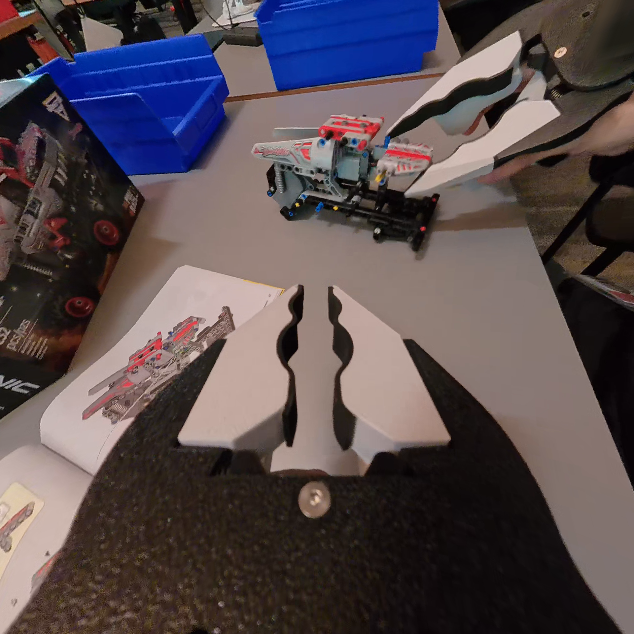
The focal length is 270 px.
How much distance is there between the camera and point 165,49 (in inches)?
17.00

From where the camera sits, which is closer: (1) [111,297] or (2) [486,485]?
(2) [486,485]

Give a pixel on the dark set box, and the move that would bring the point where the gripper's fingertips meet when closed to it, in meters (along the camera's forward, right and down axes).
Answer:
(51,223), offset (0.092, -0.245, -0.072)

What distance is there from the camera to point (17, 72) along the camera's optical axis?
53.87 inches

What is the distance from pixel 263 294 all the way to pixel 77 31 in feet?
18.256

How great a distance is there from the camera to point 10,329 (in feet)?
0.676

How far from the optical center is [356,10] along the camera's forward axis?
40.9 cm

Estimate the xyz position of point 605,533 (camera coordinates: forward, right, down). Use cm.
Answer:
(14.3, 15.4, 11.6)

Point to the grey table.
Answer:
[446,343]

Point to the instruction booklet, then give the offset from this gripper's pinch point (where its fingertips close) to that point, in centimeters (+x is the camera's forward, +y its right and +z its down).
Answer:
(164,343), offset (9.2, -14.0, 3.9)

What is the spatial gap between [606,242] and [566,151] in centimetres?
16.1

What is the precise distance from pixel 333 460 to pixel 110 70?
2.314 feet

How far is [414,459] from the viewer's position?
0.061 meters

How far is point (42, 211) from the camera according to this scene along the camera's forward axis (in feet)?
0.781

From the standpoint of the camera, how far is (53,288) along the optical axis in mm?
241

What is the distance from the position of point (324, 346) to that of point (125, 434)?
0.166 metres

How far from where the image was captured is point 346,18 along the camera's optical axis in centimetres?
41.8

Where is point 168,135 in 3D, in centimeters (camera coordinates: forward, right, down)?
(35.2, -19.6, -24.0)

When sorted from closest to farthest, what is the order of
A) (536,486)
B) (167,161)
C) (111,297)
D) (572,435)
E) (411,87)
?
(536,486) → (572,435) → (111,297) → (167,161) → (411,87)

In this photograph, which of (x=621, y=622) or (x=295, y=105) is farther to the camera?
(x=295, y=105)
